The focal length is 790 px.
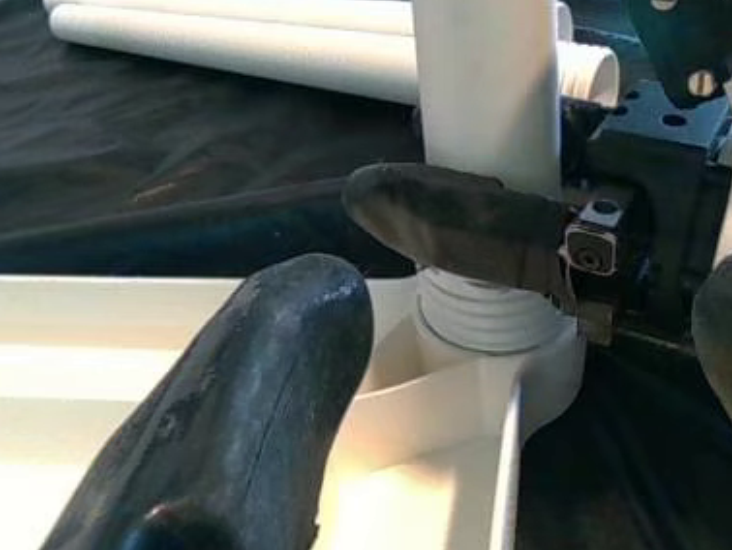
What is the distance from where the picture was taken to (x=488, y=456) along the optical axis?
0.214 metres

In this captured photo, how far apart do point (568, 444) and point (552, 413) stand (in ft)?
0.060

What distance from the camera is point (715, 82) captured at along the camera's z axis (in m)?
0.150

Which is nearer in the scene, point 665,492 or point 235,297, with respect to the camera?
point 235,297

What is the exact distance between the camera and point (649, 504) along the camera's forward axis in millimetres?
221

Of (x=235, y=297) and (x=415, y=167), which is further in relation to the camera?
(x=415, y=167)

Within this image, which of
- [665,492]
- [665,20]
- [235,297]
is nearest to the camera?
[235,297]

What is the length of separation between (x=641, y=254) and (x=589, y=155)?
2.6cm

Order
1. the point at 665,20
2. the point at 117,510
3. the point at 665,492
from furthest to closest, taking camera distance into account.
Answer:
1. the point at 665,492
2. the point at 665,20
3. the point at 117,510

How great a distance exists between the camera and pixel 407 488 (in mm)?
212

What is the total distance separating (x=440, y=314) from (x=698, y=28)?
98 millimetres

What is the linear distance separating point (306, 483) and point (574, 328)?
14.7cm

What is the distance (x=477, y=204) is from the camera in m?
0.178

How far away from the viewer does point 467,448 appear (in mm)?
217

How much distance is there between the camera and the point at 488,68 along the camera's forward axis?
16.1 cm

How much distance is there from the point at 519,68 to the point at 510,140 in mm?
17

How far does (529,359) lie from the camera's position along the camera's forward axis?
0.207m

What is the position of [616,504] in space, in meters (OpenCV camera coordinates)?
(0.073, 0.067, 0.223)

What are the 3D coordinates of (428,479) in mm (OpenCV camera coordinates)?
(17, 54, 212)

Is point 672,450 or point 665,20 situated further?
point 672,450

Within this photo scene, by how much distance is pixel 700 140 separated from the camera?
0.160 m

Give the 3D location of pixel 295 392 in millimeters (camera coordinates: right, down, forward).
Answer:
(-6, 11, 77)
